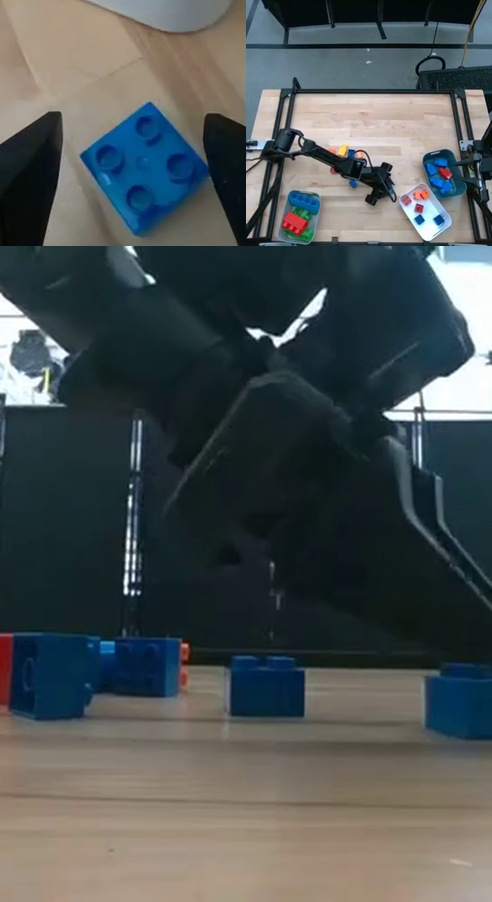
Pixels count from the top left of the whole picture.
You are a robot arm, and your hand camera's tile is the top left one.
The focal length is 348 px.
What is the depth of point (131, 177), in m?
0.118
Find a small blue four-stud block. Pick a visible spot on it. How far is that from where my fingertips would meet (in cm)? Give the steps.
Where the fingertips would meet: at (135, 133), depth ≈ 11.0 cm
Small blue four-stud block: at (143, 166), depth ≈ 11.9 cm
Ahead = object depth - fingertip depth = 11.9 - 11.0 = 0.9 cm
Right of the fingertips ≈ 0.4 cm
Down from the fingertips ≈ 1.3 cm
Straight-line distance = √(ahead² + right² + down²) = √(0.9² + 0.4² + 1.3²) = 1.6 cm
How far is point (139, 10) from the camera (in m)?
0.148
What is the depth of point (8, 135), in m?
0.149
